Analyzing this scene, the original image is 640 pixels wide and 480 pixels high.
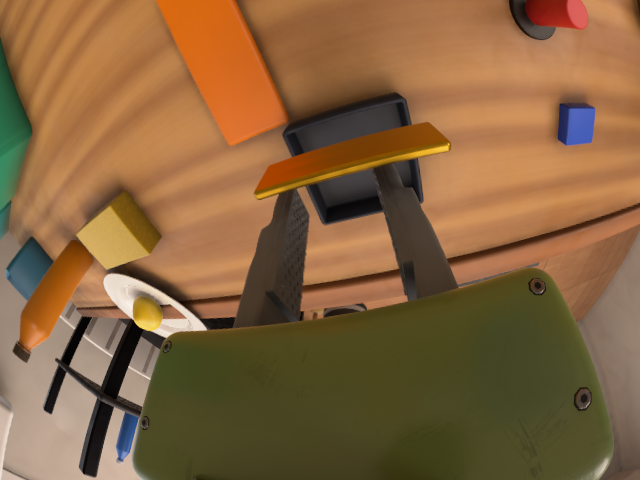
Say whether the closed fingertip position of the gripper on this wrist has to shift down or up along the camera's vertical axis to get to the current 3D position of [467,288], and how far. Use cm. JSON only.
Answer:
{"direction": "down", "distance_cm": 4.4}

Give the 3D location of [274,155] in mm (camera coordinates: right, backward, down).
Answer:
(-34, -174, -63)

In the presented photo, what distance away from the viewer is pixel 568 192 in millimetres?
158

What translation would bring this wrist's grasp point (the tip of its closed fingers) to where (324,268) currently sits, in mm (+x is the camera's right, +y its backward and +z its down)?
(-6, -112, 64)

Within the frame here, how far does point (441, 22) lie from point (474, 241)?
7.68 inches

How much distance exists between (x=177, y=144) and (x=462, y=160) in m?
0.226

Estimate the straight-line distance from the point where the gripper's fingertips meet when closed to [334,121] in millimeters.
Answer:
45

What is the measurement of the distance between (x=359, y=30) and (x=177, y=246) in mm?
270

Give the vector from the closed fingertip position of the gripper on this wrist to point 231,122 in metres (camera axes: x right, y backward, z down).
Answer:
(-0.071, -0.008, -0.046)

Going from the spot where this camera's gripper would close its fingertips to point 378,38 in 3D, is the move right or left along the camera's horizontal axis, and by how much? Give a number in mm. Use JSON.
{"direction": "right", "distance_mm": 25}

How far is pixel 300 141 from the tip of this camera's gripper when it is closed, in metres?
0.047

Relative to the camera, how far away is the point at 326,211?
0.196 meters

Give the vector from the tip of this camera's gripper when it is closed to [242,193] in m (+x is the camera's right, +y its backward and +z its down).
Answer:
(-0.076, -0.057, -0.005)

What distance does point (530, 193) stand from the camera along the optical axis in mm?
168

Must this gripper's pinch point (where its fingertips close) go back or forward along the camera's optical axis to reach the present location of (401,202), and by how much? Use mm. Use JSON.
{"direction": "back", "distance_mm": 54}

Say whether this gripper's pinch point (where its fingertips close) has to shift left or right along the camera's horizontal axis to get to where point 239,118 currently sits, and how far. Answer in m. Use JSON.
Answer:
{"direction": "left", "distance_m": 0.065}

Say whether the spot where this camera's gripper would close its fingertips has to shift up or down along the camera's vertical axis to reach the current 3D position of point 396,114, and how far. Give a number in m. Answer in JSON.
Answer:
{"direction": "up", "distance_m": 0.048}

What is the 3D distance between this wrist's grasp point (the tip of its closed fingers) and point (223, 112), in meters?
0.093

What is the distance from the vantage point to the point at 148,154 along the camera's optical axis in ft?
0.572

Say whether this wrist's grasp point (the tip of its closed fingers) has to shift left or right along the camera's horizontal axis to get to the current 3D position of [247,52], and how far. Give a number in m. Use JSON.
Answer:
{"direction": "left", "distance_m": 0.055}
